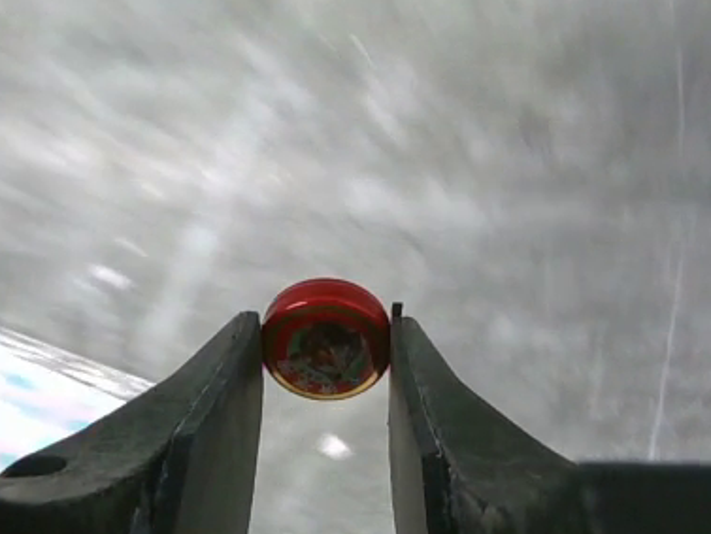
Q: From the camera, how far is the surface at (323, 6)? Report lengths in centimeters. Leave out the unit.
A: 22.7
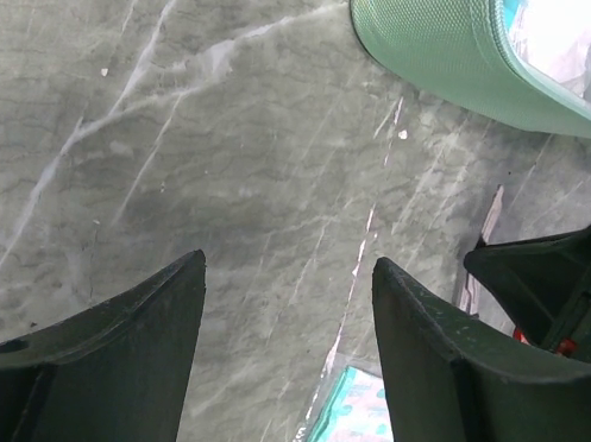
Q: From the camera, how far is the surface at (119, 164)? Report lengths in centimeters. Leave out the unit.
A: 18.5
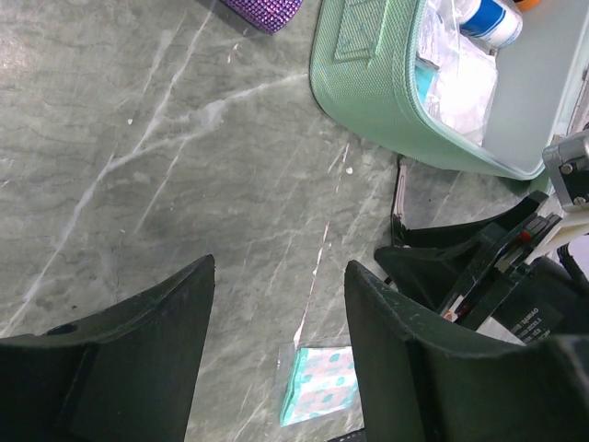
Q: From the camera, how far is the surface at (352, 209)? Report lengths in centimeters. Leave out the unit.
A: 29.8
